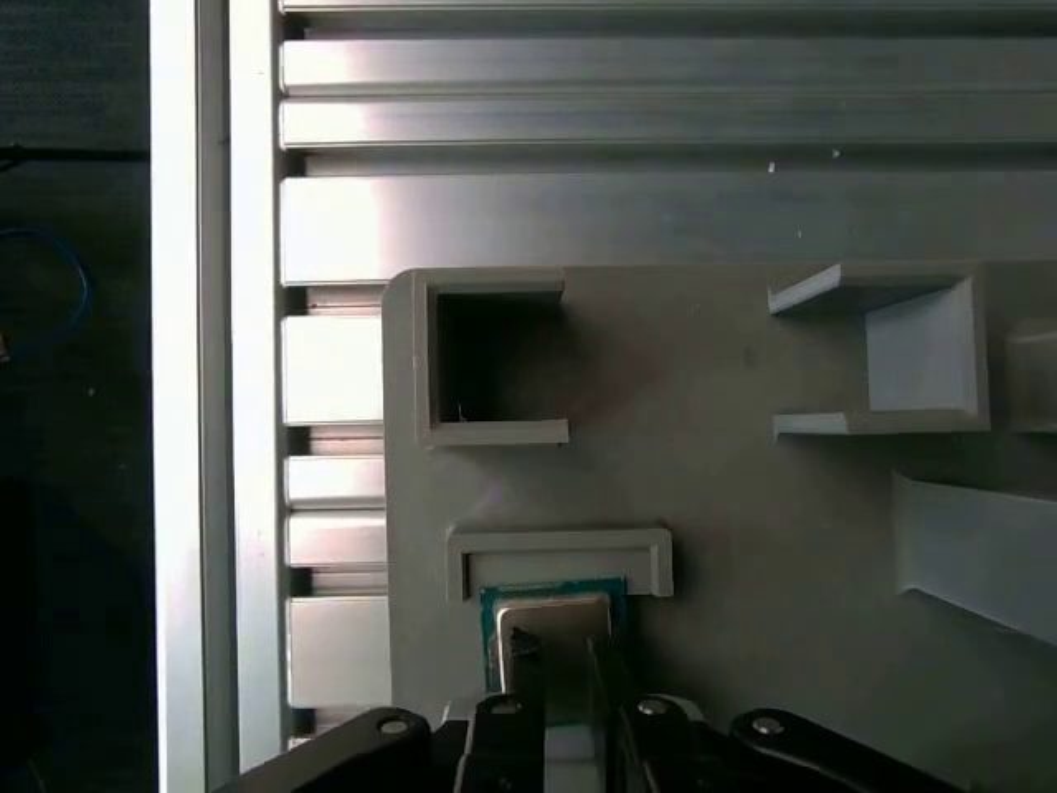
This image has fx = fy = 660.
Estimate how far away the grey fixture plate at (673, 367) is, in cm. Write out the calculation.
Actual size ~ 12.6 cm
Edge pixels: (720, 266), (720, 721)
Size in the image = 721 - 266 = 455 px
Distance = focal length * actual size / size in the image = 660 * 12.6 / 455 = 18.3 cm
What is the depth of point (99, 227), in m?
1.041
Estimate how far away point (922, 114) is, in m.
0.191
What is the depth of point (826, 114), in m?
0.191
